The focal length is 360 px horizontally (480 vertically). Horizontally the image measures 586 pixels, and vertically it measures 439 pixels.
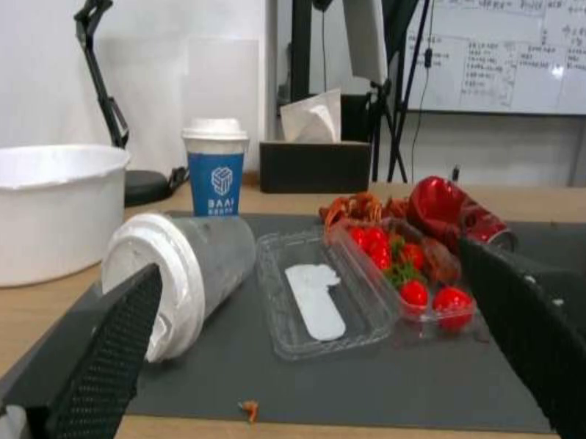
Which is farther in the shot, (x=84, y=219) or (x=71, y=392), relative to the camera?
(x=84, y=219)

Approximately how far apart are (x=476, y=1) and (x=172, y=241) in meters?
2.67

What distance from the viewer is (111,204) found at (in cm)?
43.2

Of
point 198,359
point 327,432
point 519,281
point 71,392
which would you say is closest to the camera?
point 71,392

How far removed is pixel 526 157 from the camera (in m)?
2.80

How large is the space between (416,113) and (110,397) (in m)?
2.63

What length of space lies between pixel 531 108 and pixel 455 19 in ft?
2.36

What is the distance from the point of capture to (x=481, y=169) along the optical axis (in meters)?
2.80

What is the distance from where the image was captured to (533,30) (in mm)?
2397

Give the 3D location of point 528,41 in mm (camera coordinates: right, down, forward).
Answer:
(1541, -875, 2412)

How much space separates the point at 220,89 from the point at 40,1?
16.57 inches

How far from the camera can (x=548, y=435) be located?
0.765 feet

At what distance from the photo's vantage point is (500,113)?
252.3 cm

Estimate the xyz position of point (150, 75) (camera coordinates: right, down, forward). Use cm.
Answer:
(-31.8, -24.2, 78.9)

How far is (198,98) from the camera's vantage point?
764 mm

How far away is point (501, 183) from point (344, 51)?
58.25 inches

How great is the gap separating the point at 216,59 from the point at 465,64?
7.198 feet

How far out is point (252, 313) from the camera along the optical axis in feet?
1.14

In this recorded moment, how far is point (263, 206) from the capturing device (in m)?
0.65

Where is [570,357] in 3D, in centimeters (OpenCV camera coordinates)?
(5.8, 2.2, 7.7)

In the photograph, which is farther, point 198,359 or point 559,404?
point 198,359

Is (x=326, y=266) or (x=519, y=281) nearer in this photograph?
(x=519, y=281)

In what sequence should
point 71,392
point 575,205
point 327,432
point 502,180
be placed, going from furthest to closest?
point 502,180
point 575,205
point 327,432
point 71,392
